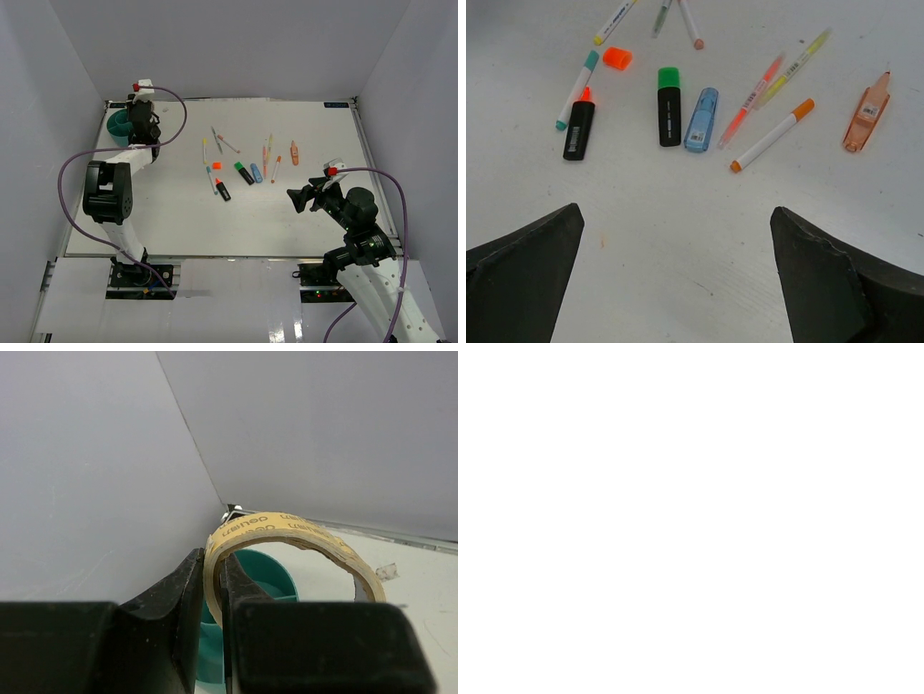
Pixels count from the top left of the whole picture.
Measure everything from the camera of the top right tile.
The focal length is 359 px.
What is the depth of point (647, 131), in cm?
41.8
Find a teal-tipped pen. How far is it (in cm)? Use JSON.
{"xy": [577, 89], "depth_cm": 45.4}
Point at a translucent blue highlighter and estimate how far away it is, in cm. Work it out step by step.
Pixel: (703, 120)
Edges: (691, 117), (713, 123)
Apparent size = sqrt((713 - 691)^2 + (123 - 117)^2) = 23 px
Real size ≈ 2.6 cm
Distance from the camera = focal length * real size / apparent size = 359 * 2.6 / 23 = 40.6 cm
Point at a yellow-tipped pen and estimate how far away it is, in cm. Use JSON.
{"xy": [618, 14], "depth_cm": 51.4}
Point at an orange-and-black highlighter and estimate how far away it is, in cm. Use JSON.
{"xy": [579, 126], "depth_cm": 41.7}
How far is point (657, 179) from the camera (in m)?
0.388
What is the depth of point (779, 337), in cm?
30.4
